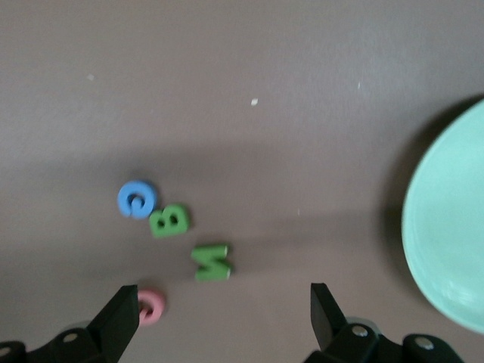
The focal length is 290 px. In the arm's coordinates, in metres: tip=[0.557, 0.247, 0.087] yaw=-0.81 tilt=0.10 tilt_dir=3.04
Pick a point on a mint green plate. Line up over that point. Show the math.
Mint green plate: at (442, 221)
Spot straight below the gripper: (238, 232)
Gap right in the picture ≈ 0.168 m
Gap up in the picture ≈ 0.014 m
Picture right, in the arm's axes = (cos(yaw), sin(yaw)) = (cos(-0.81), sin(-0.81)) = (0.689, -0.724)
Picture up, in the arm's axes = (-sin(yaw), cos(yaw)) = (0.724, 0.689)
Move = gap right * picture right + gap up * picture up = 0.168 * (0.689, -0.724) + 0.014 * (0.724, 0.689) = (0.126, -0.112) m
Goal = tip + move = (0.557, 0.247) + (0.126, -0.112) = (0.683, 0.135) m
Distance to move = sqrt(0.126^2 + (-0.112)^2) = 0.169 m
Lined up already (within 0.02 m)? 0.169 >= 0.02, so no
